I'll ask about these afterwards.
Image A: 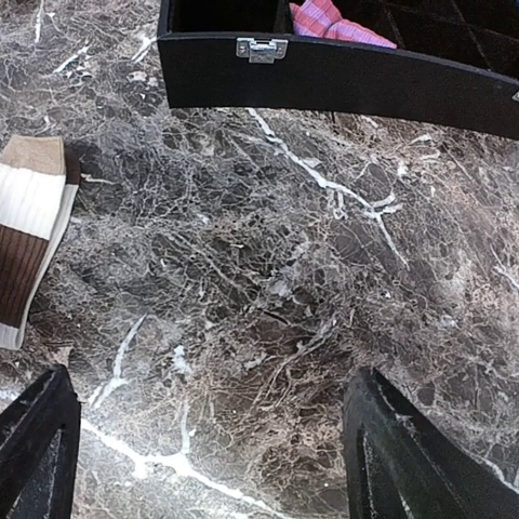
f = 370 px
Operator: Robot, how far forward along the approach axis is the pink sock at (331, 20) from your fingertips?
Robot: approximately 0.236 metres
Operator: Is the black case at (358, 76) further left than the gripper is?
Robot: no
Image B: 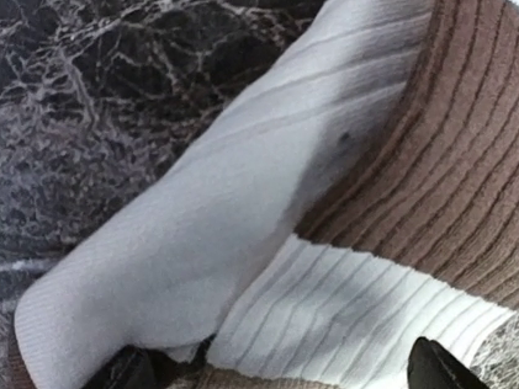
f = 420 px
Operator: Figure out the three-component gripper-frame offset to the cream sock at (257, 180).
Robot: left: 0.005 metres; up: 0.048 metres; forward: 0.004 metres
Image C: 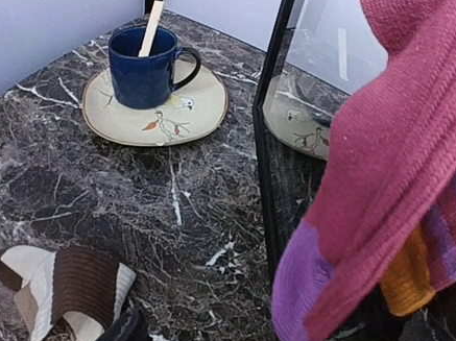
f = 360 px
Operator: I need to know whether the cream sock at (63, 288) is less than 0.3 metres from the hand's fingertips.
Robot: yes
